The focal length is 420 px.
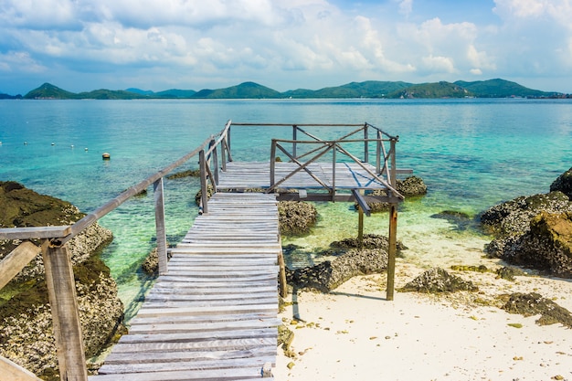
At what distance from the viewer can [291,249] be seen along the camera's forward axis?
1519 centimetres

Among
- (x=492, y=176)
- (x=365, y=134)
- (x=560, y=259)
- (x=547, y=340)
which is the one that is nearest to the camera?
(x=547, y=340)

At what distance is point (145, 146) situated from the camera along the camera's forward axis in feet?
163

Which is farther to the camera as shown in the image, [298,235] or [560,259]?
[298,235]

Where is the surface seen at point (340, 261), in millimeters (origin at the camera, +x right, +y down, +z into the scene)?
(1608, 2108, 12461)

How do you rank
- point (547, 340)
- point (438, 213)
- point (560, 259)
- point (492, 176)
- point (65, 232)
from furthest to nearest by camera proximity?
point (492, 176) > point (438, 213) > point (560, 259) > point (547, 340) > point (65, 232)

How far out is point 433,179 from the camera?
29266 millimetres

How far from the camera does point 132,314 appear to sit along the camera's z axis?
10.7 metres

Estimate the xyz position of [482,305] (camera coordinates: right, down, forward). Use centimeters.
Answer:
(474, 277, 1013)

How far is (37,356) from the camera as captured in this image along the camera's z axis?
25.1ft

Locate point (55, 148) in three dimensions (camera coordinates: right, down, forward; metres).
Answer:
(-26.43, -4.81, 48.25)

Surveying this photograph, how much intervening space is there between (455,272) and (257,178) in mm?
6545

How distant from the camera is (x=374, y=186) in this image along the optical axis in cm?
1093

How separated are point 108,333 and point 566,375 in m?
8.65

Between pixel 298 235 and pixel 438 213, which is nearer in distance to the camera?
pixel 298 235

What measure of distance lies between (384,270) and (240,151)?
33468mm

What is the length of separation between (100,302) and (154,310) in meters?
4.70

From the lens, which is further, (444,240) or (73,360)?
(444,240)

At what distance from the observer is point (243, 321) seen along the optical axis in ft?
16.1

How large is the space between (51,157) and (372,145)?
32669 millimetres

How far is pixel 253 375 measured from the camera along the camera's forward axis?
13.1 feet

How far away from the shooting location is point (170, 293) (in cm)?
561

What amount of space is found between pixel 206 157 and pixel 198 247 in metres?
2.68
